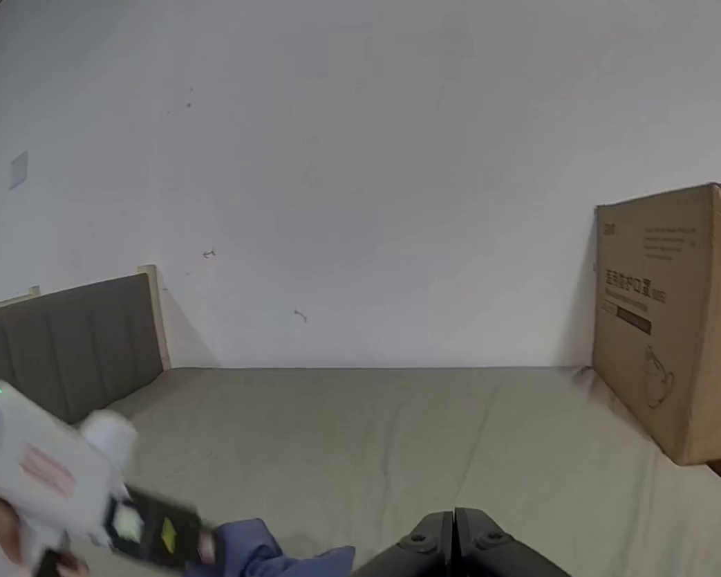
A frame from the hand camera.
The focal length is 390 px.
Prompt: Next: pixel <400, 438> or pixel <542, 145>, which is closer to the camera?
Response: pixel <400, 438>

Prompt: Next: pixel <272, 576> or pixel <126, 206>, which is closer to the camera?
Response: pixel <272, 576>

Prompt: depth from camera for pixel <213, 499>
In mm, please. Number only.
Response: 570

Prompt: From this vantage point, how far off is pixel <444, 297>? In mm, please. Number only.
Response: 1143

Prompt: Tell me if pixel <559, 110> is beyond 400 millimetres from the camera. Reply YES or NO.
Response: YES.

